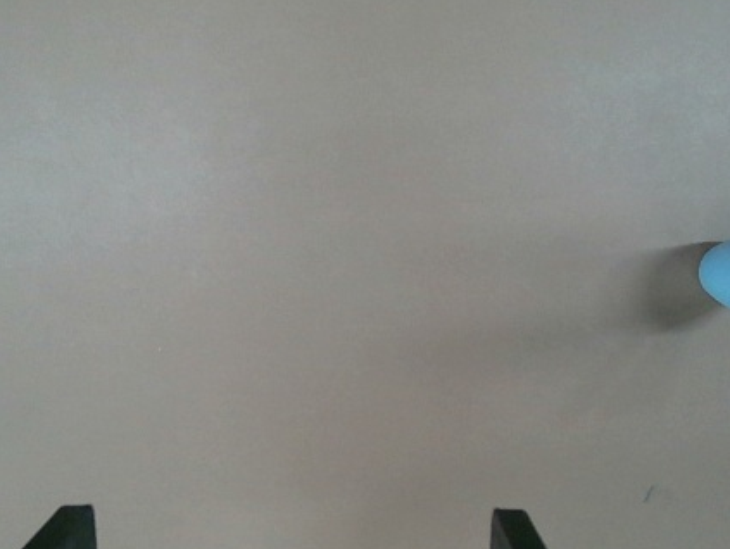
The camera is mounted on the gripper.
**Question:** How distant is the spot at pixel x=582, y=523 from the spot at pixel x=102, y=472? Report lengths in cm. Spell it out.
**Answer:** forty-seven centimetres

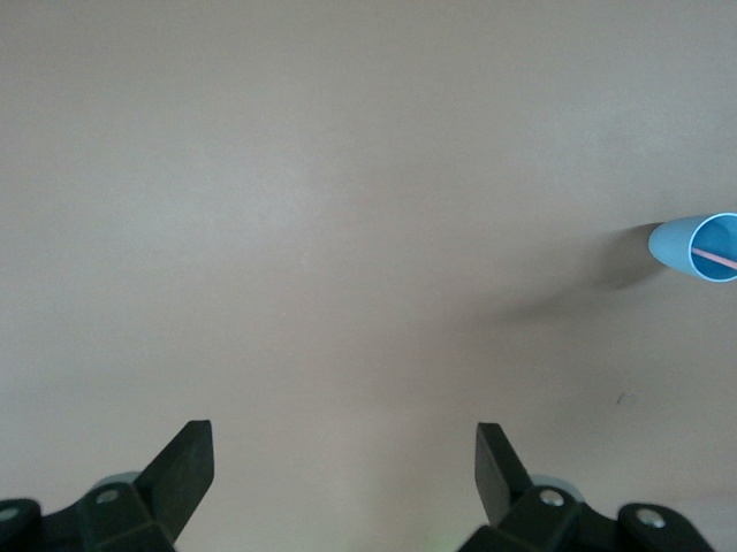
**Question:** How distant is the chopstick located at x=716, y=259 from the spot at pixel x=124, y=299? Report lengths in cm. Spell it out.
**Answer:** seventy-eight centimetres

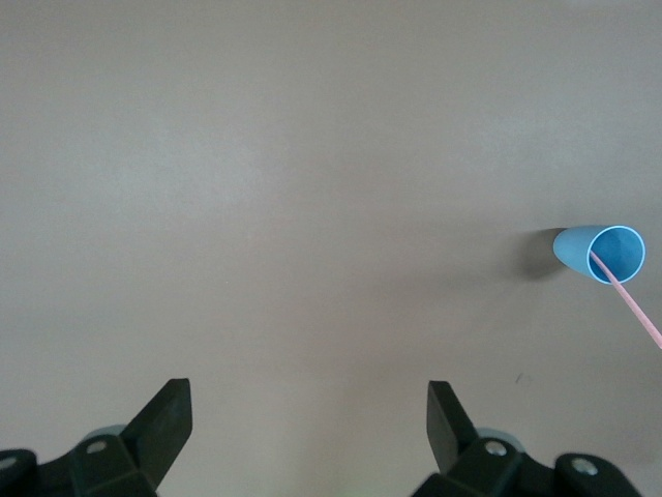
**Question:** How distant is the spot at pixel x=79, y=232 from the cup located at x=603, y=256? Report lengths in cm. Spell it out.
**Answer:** seventy-nine centimetres

